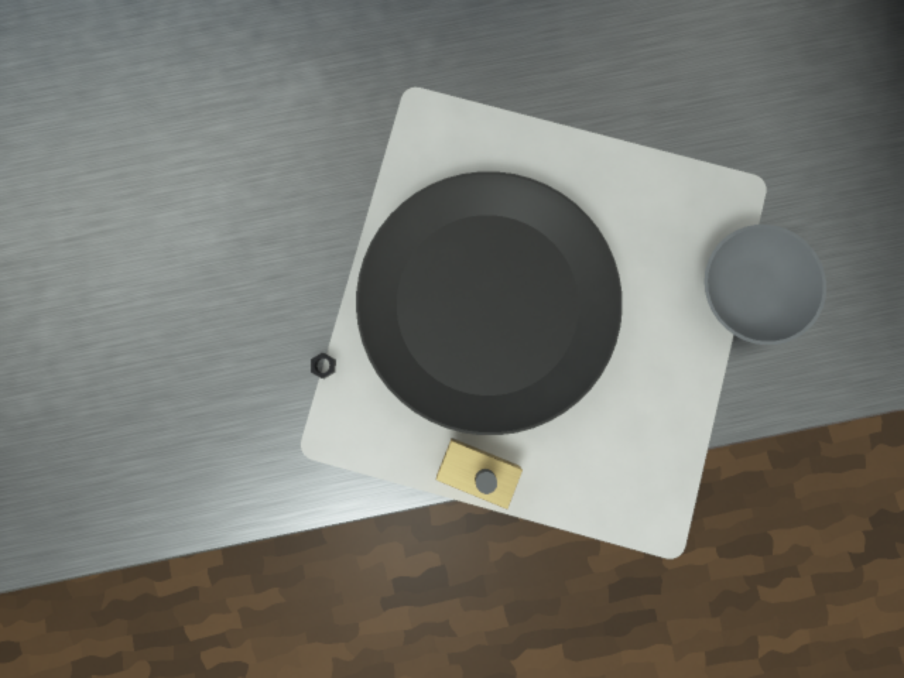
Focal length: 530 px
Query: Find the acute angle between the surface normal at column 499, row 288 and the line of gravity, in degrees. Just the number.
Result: 0
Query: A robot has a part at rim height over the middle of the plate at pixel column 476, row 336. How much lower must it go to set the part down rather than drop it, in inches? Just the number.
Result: 0.7
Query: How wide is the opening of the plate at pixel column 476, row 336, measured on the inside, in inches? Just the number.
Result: 8.6
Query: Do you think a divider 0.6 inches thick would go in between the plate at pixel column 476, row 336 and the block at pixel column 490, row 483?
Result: No
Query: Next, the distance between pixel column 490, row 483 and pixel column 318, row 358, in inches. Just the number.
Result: 6.9
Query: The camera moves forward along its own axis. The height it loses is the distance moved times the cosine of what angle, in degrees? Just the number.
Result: 5
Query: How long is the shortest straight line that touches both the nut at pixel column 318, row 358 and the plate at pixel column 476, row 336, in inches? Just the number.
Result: 1.2
